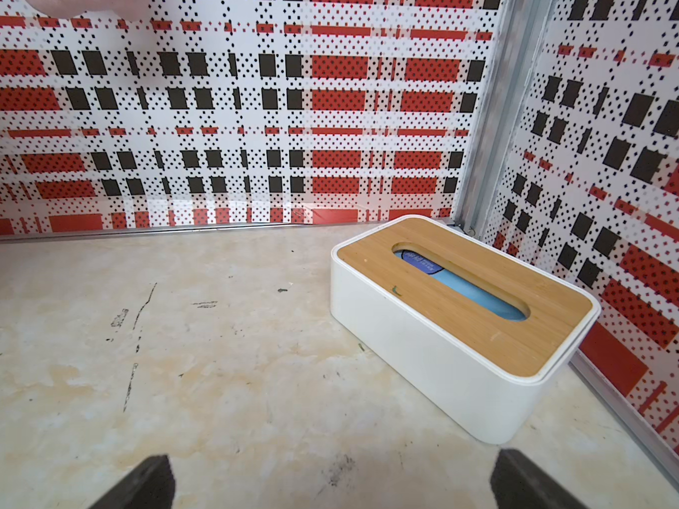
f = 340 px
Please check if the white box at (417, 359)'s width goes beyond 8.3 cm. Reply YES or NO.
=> YES
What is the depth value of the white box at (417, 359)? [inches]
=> 9.4 in
